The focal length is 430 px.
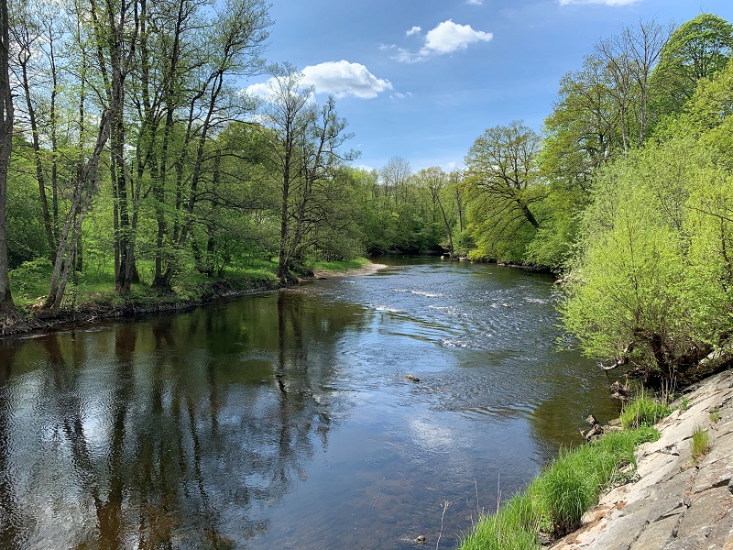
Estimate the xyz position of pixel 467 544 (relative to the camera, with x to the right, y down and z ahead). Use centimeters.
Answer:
(110, 293, 463)

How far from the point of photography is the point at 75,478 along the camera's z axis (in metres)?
6.60

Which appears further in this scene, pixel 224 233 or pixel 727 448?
pixel 224 233

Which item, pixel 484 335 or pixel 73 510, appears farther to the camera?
pixel 484 335

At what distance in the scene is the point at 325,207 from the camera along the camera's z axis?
35625 millimetres

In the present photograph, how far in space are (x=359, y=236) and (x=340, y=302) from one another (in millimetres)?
23890

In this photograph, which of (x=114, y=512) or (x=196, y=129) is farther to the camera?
(x=196, y=129)

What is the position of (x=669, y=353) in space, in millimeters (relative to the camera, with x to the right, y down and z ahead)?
(6757, 1748, 9523)

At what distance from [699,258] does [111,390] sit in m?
12.9

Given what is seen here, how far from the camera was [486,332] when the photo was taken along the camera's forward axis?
661 inches

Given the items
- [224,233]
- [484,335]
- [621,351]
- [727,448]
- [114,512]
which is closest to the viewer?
[727,448]

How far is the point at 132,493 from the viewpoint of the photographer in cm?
621

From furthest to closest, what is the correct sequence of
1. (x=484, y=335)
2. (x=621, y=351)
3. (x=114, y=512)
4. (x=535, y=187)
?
1. (x=535, y=187)
2. (x=484, y=335)
3. (x=621, y=351)
4. (x=114, y=512)

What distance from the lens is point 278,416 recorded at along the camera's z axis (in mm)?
9156

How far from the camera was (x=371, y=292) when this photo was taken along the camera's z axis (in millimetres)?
28266

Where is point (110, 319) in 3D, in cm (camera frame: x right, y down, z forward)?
(-1084, 188, 1806)

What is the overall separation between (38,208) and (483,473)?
23457 mm

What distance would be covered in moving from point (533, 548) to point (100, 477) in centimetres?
627

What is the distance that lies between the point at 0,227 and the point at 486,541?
18156mm

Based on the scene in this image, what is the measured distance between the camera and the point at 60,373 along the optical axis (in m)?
11.4

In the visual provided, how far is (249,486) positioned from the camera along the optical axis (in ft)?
21.6

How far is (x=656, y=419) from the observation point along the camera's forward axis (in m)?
7.79

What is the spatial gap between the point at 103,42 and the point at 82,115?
178 inches
